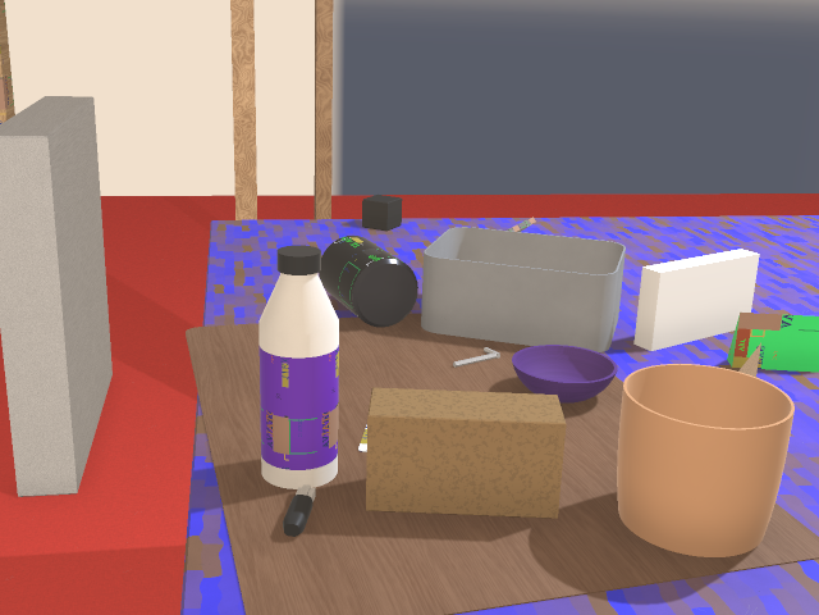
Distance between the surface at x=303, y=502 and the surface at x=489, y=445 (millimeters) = 129
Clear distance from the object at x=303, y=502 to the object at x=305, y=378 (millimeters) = 14
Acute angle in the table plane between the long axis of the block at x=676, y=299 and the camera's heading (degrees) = 55
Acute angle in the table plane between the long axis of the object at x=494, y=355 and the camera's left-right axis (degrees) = 34
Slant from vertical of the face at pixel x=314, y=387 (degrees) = 0
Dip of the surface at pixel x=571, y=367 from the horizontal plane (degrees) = 50
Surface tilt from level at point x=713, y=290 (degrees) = 90
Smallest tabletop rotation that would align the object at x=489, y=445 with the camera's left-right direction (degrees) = 1
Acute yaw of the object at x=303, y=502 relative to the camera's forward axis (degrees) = 5
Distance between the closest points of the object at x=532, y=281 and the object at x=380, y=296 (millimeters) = 5
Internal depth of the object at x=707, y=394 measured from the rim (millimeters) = 90
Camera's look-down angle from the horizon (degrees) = 18
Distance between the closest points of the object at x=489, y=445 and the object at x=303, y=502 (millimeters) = 36
